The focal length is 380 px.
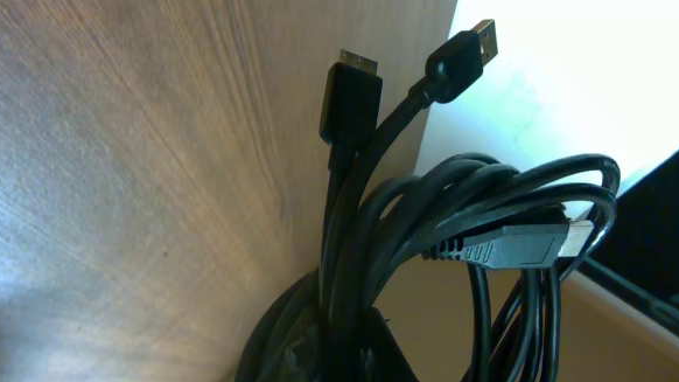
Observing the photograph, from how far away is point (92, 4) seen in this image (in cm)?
20.8

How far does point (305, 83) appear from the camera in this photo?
0.405m

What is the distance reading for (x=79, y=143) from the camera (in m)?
0.249

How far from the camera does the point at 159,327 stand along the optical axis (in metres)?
0.461

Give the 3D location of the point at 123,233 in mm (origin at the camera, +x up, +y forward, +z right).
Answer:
(-36, 325, -184)

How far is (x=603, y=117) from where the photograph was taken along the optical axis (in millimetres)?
565

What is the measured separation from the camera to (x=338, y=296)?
8.9 centimetres

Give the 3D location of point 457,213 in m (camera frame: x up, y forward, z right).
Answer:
(-0.006, 0.109, 0.034)

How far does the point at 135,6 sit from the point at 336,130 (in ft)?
0.622

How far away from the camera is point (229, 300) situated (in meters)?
0.577

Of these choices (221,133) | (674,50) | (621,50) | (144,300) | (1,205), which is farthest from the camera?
(621,50)

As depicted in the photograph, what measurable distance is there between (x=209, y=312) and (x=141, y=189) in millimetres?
293

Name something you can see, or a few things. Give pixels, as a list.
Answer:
- strands (358, 262)

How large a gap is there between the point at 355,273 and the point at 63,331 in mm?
365

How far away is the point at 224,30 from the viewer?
0.938ft

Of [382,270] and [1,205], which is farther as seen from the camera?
[1,205]

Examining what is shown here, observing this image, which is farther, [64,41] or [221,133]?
[221,133]

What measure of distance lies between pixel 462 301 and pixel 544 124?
0.464 m
